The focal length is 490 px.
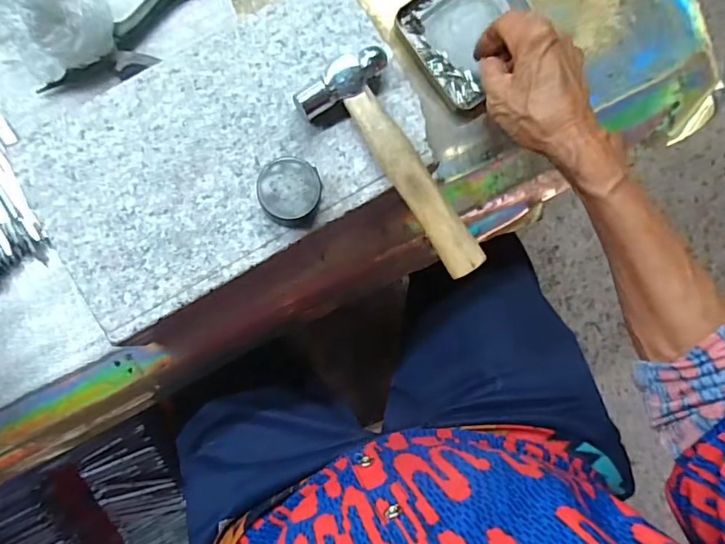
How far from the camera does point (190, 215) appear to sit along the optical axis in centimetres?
30.9

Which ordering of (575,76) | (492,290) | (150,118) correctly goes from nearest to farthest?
(150,118) → (575,76) → (492,290)

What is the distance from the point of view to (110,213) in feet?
0.99

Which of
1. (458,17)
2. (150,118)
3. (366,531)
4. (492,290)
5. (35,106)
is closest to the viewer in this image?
(366,531)

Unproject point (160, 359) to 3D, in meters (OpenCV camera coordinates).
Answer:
(-0.164, 0.072, 0.381)

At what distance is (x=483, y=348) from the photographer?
47.0 cm

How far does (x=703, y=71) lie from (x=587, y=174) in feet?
0.71

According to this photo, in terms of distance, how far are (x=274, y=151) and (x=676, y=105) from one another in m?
0.36

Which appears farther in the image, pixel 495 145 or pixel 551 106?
pixel 495 145

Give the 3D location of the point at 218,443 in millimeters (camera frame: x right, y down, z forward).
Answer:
(-131, 157, 421)

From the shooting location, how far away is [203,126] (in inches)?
12.49

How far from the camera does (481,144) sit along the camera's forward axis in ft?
1.38

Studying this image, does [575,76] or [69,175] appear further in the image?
[575,76]

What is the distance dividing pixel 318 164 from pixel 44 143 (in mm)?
170

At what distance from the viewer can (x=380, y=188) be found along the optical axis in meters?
0.33

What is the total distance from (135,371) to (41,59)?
0.777 ft

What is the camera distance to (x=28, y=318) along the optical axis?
360mm

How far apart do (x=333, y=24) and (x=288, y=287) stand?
18.7 centimetres

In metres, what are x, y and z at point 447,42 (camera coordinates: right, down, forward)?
(0.067, -0.184, 0.428)

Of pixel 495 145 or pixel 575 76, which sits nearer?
pixel 575 76

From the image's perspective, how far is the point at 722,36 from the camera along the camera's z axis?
1133 mm

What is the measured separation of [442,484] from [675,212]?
3.245ft

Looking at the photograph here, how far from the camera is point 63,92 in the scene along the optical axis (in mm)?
386
